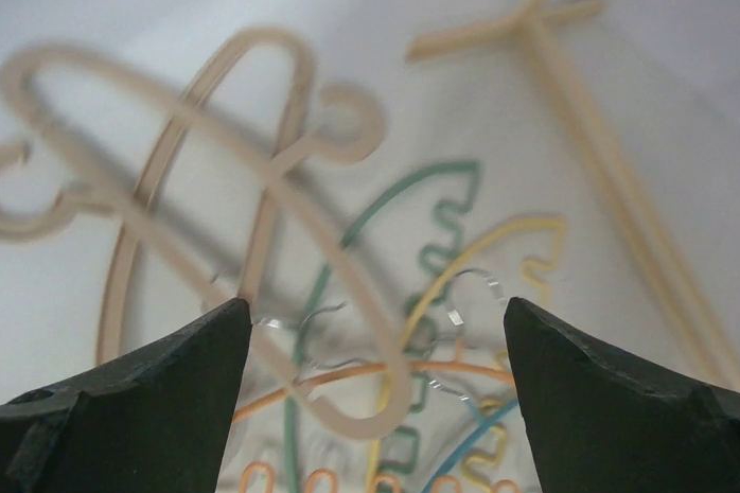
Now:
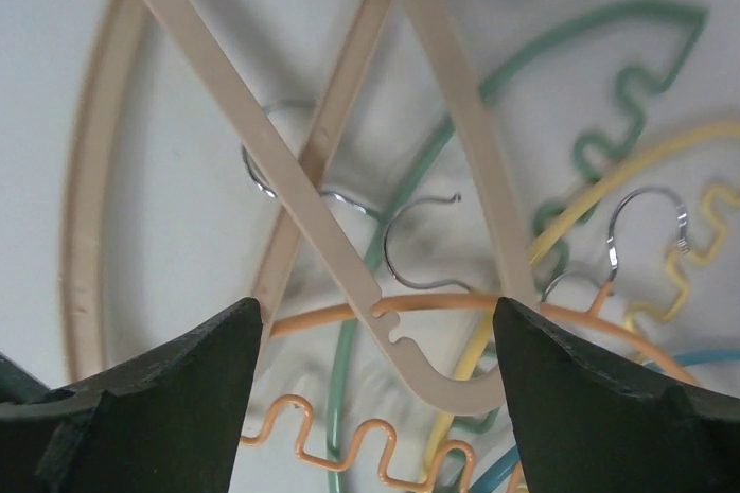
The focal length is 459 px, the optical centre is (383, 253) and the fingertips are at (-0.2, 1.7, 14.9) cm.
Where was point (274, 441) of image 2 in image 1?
out of view
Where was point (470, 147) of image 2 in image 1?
[342, 274]
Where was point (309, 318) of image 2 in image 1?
[260, 402]
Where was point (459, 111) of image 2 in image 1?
[331, 256]
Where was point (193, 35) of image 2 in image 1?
[163, 240]
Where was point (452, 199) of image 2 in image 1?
[339, 306]
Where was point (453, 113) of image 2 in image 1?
[328, 258]
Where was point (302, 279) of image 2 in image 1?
[253, 381]
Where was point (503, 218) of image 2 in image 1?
[374, 310]
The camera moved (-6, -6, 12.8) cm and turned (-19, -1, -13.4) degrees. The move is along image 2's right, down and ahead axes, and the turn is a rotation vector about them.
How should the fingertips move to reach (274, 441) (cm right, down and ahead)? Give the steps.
Same point in image 1: out of view, so can't triangulate
Estimated depth ~ 24.8 cm
Right of the camera = (x - centre x) * depth / focal length = (274 - 383) * 24.8 / 459 = -5.9 cm
Down from the camera = (y - centre y) * depth / focal length = (441 - 253) * 24.8 / 459 = 10.2 cm
Offset = (right, down, depth) - fingertips = (-5.9, 10.2, 24.8) - (-0.2, 1.7, 14.9) = (-5.7, 8.5, 9.9) cm
Between the fingers? no
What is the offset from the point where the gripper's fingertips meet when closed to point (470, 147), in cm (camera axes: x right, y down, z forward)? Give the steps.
Same point in image 1: (342, 274)
Lens distortion: small
Without the rotation = (342, 274) rotated by (19, 1, 13.4) degrees = (363, 110)
Disparity in x = 363 - 470 = -107 px
Pixels from centre = 363 - 383 = -20 px
Depth = (focal length * move right - pixels from centre * move ahead) / disparity = (459 * (-6) - (-20) * 12.8) / (-107) = (-2754 - (-256)) / (-107) = -2498 / (-107) = 23.3 cm
Right of the camera = (x - centre x) * depth / focal length = (470 - 383) * 23.3 / 459 = 4.4 cm
Down from the camera = (y - centre y) * depth / focal length = (147 - 253) * 23.3 / 459 = -5.4 cm
Offset = (right, down, depth) - fingertips = (4.4, -5.4, 23.3) - (-0.2, 1.7, 14.9) = (4.6, -7.1, 8.4) cm
Between the fingers? no
